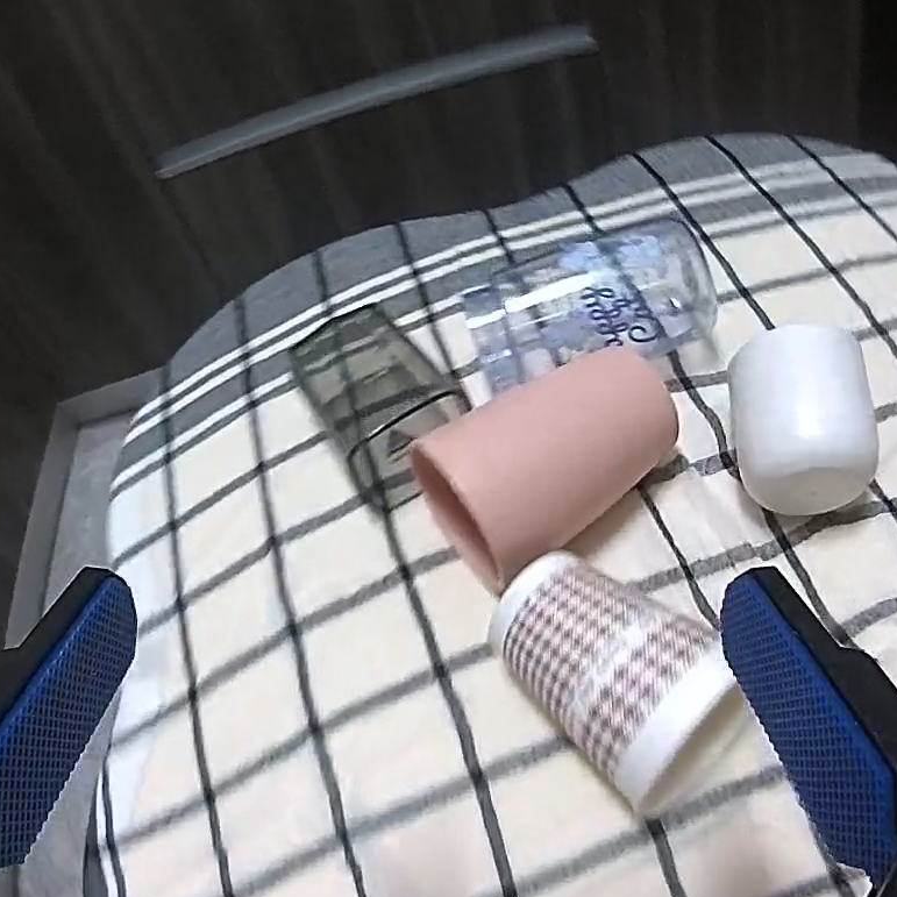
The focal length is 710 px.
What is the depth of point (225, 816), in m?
0.260
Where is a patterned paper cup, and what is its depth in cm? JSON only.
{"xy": [633, 681], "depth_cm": 20.7}
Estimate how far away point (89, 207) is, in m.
0.887
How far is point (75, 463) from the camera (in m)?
1.144
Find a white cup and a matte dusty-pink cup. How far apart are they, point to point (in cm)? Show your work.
White cup: pixel (801, 403), depth ≈ 26.2 cm
Matte dusty-pink cup: pixel (517, 476), depth ≈ 27.4 cm
Difference across the image ≈ 12.0 cm
Depth difference = 27.4 − 26.2 = 1.2 cm
Straight-line distance = √(difference across the image² + depth difference²) = √(12.0² + 1.2²) = 12.1 cm
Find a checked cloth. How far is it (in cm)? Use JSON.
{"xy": [355, 870], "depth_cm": 23.4}
